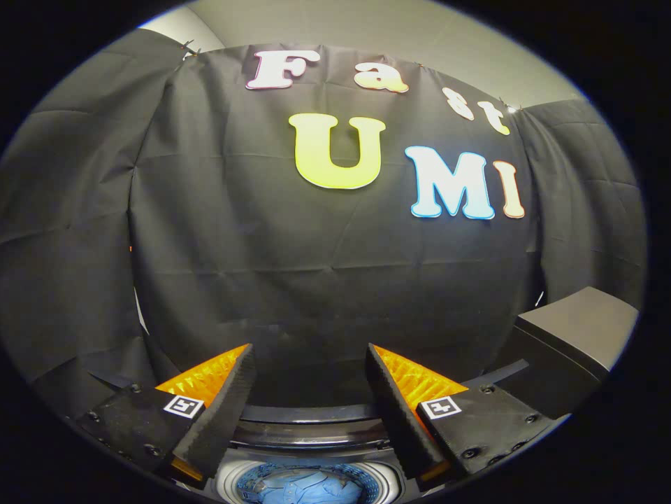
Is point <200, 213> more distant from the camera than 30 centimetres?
Yes
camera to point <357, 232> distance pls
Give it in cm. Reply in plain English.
As far as I can tell, point <357, 232> is 69.1 centimetres from the camera.
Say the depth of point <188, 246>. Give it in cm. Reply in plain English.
The distance between the lens and point <188, 246> is 52.9 centimetres.
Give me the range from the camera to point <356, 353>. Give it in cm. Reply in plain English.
Along the camera's viewing axis, point <356, 353> is 71.8 centimetres out.
